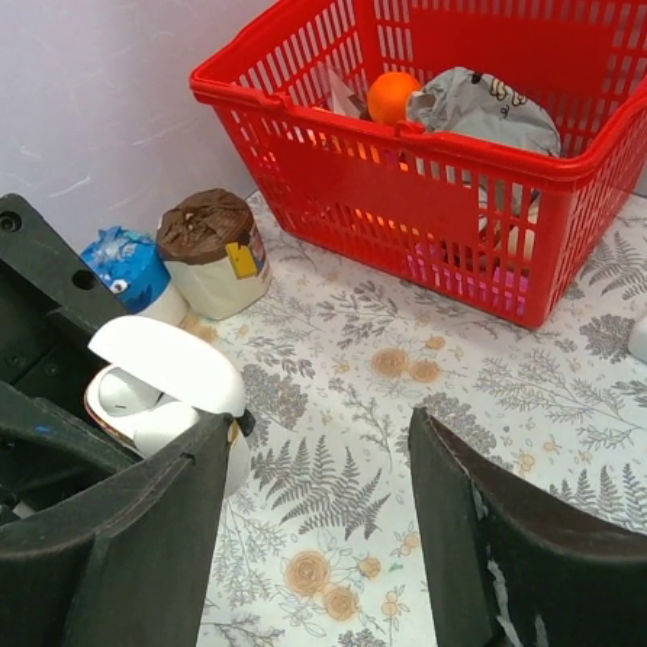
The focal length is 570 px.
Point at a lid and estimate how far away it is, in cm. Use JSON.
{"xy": [155, 351], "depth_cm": 15.7}
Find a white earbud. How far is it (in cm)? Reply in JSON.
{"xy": [126, 395], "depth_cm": 16.1}
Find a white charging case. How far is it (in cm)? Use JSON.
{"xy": [195, 377], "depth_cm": 15.1}
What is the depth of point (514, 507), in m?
0.09
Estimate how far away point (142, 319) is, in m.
0.17
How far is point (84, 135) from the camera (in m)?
0.71
